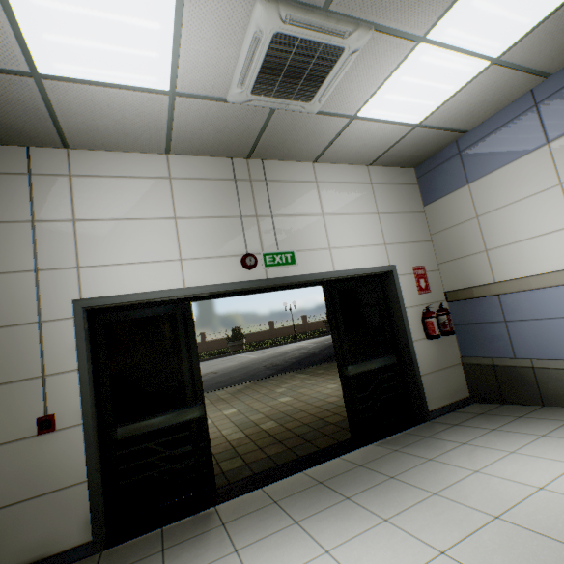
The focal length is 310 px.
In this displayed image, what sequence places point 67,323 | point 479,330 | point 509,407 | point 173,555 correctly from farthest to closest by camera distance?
1. point 479,330
2. point 509,407
3. point 67,323
4. point 173,555

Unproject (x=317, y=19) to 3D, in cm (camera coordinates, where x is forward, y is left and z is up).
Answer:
(229, -26, 195)

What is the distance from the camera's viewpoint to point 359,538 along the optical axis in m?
2.11

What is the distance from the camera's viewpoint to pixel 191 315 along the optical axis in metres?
3.67

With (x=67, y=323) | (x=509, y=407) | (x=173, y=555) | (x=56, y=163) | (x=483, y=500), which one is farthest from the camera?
(x=509, y=407)

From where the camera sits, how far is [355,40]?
8.20 ft

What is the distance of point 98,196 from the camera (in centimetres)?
331

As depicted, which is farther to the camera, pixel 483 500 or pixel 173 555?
pixel 173 555

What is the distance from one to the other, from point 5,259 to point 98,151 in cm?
145

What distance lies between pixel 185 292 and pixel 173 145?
5.51ft

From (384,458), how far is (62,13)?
4667 millimetres

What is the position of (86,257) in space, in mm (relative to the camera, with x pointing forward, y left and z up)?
(3157, 2003, 252)

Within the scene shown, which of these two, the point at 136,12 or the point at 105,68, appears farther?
the point at 105,68

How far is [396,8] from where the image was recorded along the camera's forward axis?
235cm

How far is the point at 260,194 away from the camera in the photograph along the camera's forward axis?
4062 millimetres

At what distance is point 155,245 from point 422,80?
131 inches

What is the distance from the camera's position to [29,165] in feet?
10.2

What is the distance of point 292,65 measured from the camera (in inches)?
104

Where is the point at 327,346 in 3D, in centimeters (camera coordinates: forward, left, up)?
(1729, -256, -359)

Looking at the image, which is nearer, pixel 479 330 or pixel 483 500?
pixel 483 500

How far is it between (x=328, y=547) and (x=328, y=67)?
3.74 metres

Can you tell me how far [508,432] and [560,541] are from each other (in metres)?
1.89

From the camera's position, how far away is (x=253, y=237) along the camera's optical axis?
3913 mm
